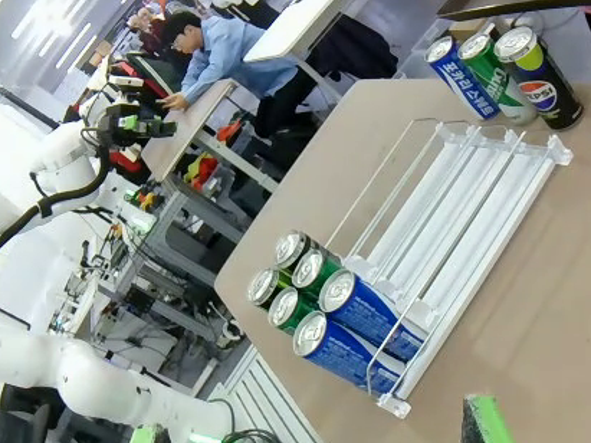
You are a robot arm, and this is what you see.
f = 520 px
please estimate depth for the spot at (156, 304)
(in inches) ~108.2 inches
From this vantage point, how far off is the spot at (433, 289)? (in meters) ~0.625 meters
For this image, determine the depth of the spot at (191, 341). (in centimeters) ~334.5 centimeters
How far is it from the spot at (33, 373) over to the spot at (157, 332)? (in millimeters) ~2728 millimeters
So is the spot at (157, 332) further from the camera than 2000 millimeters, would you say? yep
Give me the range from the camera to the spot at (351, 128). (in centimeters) ~109.4 centimeters
